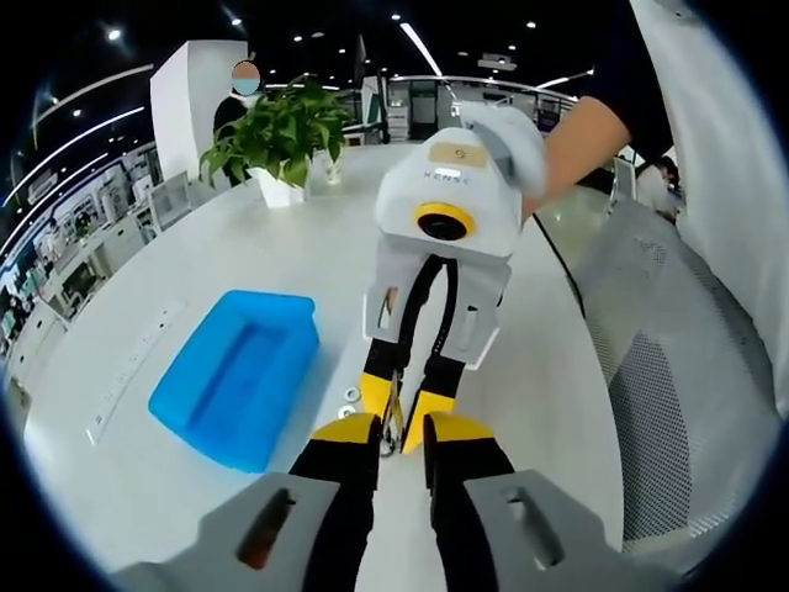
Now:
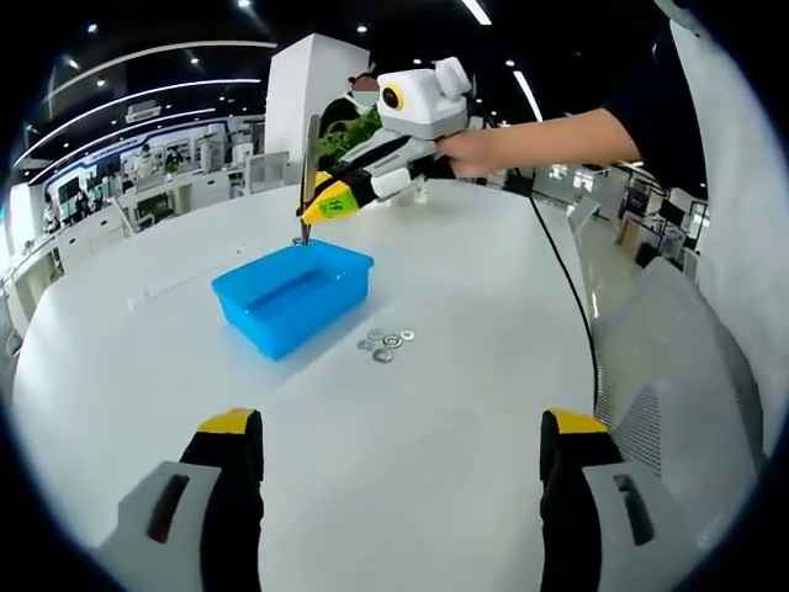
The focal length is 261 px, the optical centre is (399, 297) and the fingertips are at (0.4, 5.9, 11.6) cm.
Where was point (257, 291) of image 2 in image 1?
[195, 391]
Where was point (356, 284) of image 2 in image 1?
[305, 335]
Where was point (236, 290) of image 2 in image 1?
[173, 403]
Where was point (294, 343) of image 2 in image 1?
[267, 445]
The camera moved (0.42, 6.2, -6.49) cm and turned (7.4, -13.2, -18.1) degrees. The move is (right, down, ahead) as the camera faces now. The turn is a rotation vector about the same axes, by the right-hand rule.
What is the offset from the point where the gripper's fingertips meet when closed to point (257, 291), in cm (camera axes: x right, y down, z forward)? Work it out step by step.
Same point in image 1: (195, 391)
Lens distortion: noticeable, but triangulation still works here
With the camera's turn undone = (195, 391) rotated by (-7.4, 13.2, 18.1) degrees = (252, 360)
Shift in y = 360 - 291 = 69 px
Pixels from centre = 360 - 297 = 63 px
Depth = (focal length * move down - pixels from centre * move ahead) / shift = (261 * 6.2 - 63 * (-6.49)) / 69 = (1618.2 - (-408.87)) / 69 = 2027.07 / 69 = 29.4 cm
Right of the camera: about -18.0 cm
Down from the camera: about -0.7 cm
Offset = (right, down, depth) - fingertips = (-18.0, -0.7, 29.4) - (0.4, 5.9, 11.6) = (-18.4, -6.6, 17.8) cm
Between the fingers? no
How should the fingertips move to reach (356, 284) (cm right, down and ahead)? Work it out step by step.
Same point in image 1: (305, 335)
Lens distortion: small
With the camera's turn undone = (305, 335) rotated by (-7.4, 13.2, 18.1) degrees = (355, 346)
Shift in y = 346 - 284 = 62 px
Pixels from centre = 346 - 297 = 49 px
Depth = (focal length * move down - pixels from centre * move ahead) / shift = (261 * 6.2 - 49 * (-6.49)) / 62 = (1618.2 - (-318.01)) / 62 = 1936.21 / 62 = 31.2 cm
Right of the camera = (x - centre x) * depth / focal length = (356 - 399) * 31.2 / 261 = -5.1 cm
Down from the camera = (y - centre y) * depth / focal length = (284 - 297) * 31.2 / 261 = -1.6 cm
Offset = (right, down, depth) - fingertips = (-5.1, -1.6, 31.2) - (0.4, 5.9, 11.6) = (-5.5, -7.5, 19.6) cm
Between the fingers? no
